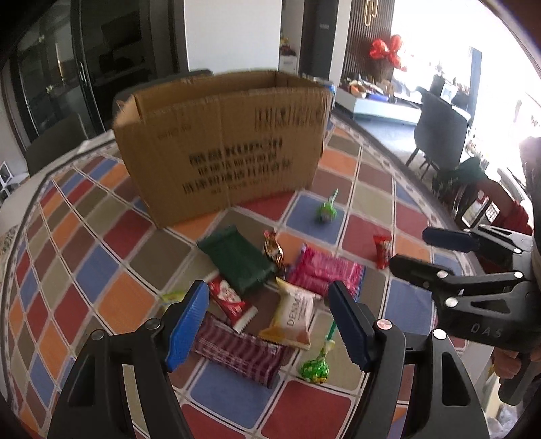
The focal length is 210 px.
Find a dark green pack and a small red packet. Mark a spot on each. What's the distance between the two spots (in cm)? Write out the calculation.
Dark green pack: pixel (238, 260), depth ≈ 21.2 cm
Small red packet: pixel (383, 250), depth ≈ 22.1 cm
Offset in the image plane ≈ 16.8 cm
Depth offset = 22.1 - 21.2 = 0.9 cm
Total distance = √(offset in the image plane² + depth offset²) = √(16.8² + 0.9²) = 16.8 cm
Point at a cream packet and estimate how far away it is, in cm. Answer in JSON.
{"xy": [294, 316], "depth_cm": 16.8}
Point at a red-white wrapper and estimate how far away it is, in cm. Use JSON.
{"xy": [228, 299], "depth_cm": 18.3}
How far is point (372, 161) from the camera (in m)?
0.362
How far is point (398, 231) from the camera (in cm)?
26.1
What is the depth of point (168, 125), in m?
0.149
